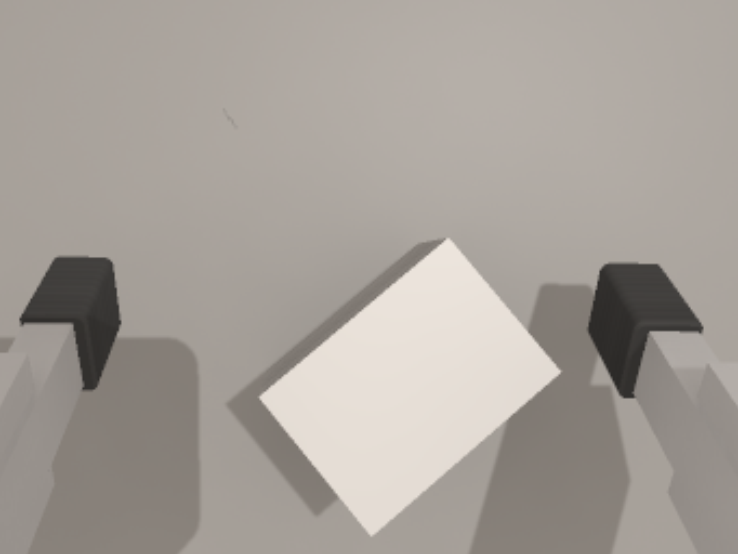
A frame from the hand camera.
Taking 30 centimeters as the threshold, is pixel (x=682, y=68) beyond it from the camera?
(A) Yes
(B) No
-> B
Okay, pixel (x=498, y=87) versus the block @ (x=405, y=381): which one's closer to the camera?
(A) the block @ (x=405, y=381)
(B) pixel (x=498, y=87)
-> A
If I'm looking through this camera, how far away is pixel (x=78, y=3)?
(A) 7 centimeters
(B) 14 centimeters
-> B
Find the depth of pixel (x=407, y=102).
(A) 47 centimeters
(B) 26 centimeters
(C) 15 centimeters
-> C
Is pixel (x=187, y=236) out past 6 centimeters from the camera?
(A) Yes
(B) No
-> A
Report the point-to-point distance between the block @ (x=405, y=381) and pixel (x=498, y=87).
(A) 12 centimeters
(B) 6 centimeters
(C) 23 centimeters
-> B
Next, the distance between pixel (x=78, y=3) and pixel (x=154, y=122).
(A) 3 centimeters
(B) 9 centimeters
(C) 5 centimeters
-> A
